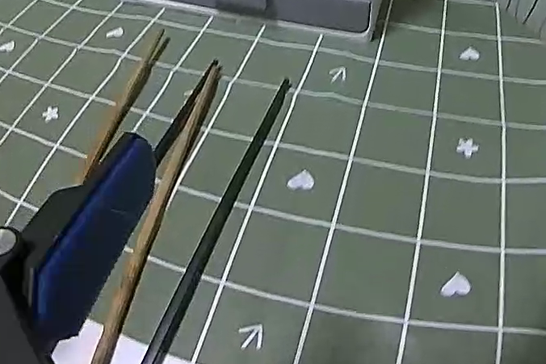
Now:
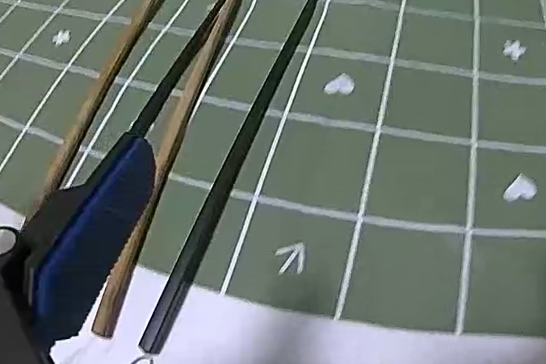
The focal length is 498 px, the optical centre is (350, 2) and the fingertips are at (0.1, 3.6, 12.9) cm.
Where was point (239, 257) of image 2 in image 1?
[207, 334]
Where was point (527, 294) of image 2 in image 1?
out of view
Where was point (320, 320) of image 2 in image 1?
out of view
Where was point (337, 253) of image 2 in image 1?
[291, 335]
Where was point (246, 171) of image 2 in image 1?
[215, 258]
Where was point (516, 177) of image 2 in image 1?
[454, 275]
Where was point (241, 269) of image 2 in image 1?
[209, 343]
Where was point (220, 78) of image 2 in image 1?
[195, 168]
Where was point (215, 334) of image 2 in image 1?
out of view
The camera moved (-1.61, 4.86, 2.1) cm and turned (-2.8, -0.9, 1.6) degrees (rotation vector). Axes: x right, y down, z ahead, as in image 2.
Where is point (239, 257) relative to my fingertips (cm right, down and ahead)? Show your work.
In image 1: (207, 334)
Lens distortion: too large to triangulate
Estimated depth: about 19.0 cm
Right of the camera: about -4.8 cm
Down from the camera: about 11.0 cm
From the fingertips = (right, down, depth) - fingertips = (-4.8, 11.0, 19.0) - (0.1, 3.6, 12.9) = (-4.9, 7.4, 6.1) cm
Between the fingers? no
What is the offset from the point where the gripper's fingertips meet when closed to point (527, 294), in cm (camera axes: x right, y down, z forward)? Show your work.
In image 1: out of view, so can't triangulate
Estimated depth: about 17.1 cm
Right of the camera: about 7.3 cm
Down from the camera: about 12.2 cm
From the fingertips = (right, down, depth) - fingertips = (7.3, 12.2, 17.1) - (0.1, 3.6, 12.9) = (7.2, 8.6, 4.2) cm
Between the fingers? no
